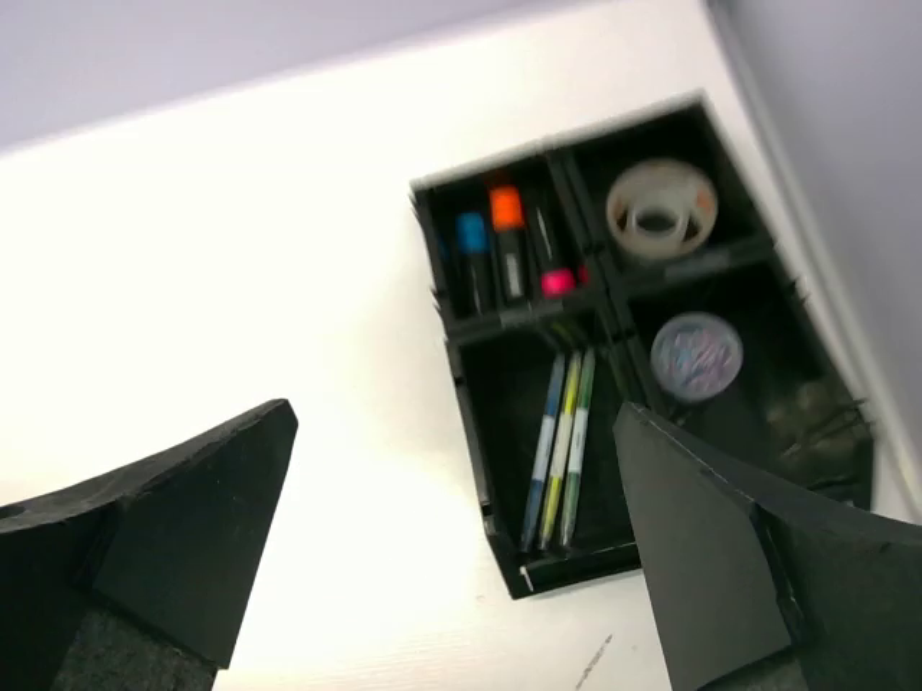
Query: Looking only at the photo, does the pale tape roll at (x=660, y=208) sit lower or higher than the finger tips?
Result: Higher.
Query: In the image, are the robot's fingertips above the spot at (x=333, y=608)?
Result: Yep.
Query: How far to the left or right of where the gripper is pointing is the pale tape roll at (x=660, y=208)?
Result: Right: 164 mm.
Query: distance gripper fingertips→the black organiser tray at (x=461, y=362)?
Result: 249 mm.
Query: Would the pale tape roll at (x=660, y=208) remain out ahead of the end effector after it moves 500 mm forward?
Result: Nope.
